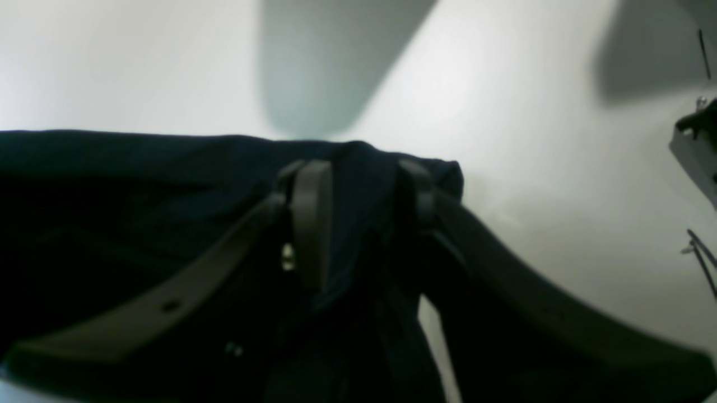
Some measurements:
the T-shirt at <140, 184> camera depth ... 15.8 cm
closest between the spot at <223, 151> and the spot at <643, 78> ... The spot at <223, 151>
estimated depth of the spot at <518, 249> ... 18.3 cm
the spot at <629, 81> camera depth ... 19.0 cm
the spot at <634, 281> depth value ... 18.0 cm
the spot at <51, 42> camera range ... 20.5 cm
